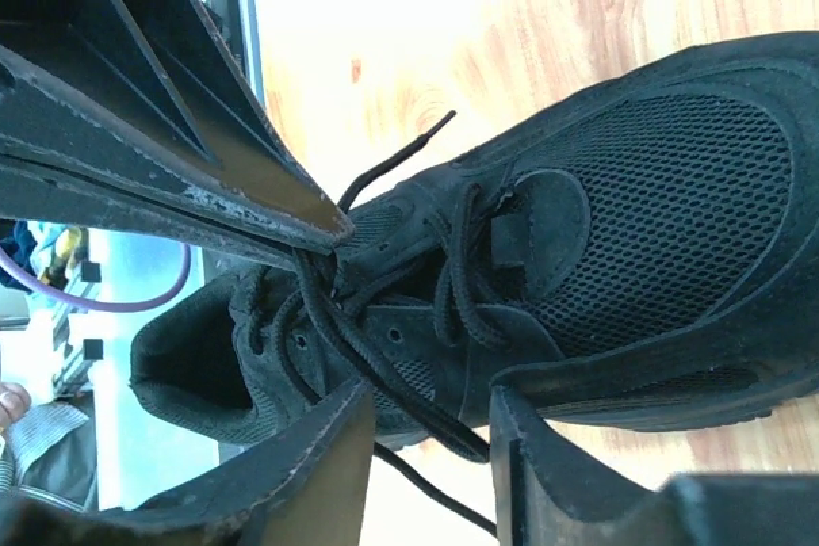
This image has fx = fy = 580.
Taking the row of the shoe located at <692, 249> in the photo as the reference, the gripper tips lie below it.
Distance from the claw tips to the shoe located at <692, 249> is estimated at 7.1 cm.
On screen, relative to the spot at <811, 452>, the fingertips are higher.
